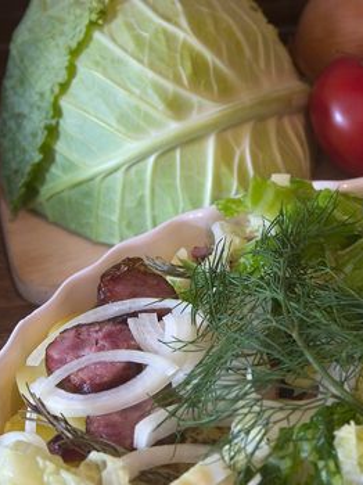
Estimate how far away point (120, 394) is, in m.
0.38
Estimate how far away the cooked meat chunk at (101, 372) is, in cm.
39.3
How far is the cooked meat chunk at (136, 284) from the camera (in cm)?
41.9
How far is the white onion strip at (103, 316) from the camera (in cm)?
40.9
